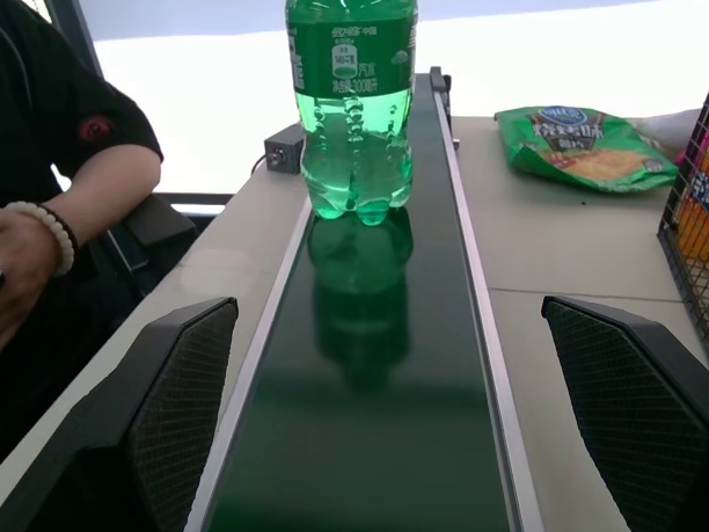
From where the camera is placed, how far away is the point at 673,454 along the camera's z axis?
2.48 inches

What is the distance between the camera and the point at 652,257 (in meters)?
0.32

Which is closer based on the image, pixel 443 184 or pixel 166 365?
pixel 166 365

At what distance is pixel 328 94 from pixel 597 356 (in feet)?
0.56

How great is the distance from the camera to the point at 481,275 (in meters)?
0.21

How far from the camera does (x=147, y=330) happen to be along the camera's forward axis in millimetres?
77

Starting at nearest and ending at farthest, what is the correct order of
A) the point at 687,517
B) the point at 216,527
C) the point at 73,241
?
the point at 687,517 → the point at 216,527 → the point at 73,241

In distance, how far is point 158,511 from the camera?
0.203 ft

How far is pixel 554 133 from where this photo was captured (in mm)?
465

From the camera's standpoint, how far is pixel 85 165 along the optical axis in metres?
0.57

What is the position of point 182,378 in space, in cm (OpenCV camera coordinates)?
(-2.7, 1.8, 7.1)

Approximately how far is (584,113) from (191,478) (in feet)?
1.76

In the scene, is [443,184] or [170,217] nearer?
[443,184]

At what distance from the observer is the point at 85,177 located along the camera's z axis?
21.18 inches

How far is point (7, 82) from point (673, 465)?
0.66 meters

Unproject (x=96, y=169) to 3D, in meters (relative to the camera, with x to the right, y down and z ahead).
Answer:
(-0.318, -0.119, 0.556)

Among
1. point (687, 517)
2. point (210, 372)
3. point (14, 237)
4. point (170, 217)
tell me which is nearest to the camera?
point (687, 517)

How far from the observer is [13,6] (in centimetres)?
51.5

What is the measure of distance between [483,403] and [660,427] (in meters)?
0.09

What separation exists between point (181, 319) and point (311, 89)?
0.16 meters

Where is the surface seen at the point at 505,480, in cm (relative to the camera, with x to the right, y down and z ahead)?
(4.2, 6.0, 12.8)

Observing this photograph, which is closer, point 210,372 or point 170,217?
point 210,372

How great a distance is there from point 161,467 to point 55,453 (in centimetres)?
1.4
